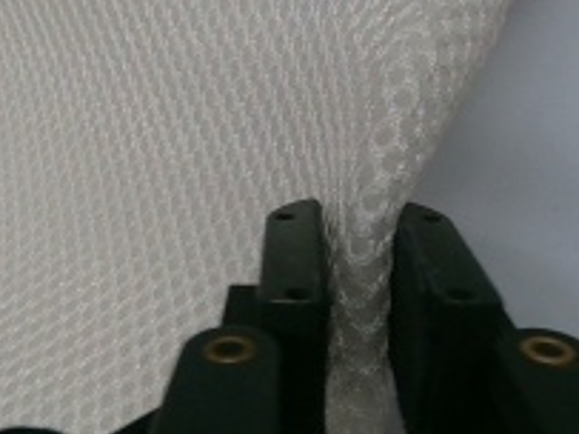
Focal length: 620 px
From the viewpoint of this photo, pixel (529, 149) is 14 cm away.
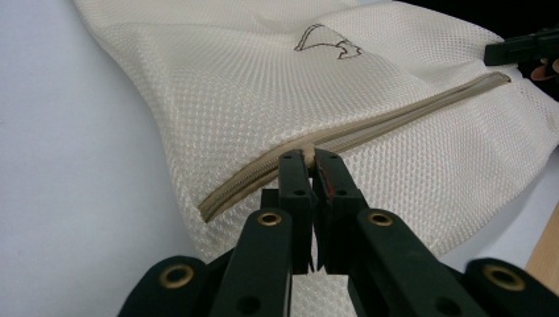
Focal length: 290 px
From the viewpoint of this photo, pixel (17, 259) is 13 cm away.
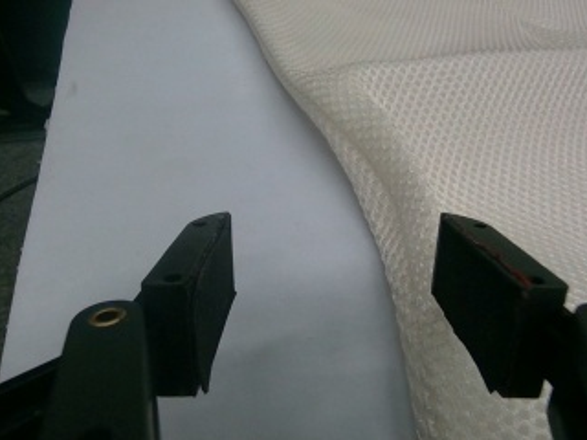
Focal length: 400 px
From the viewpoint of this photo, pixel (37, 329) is 12 cm away.
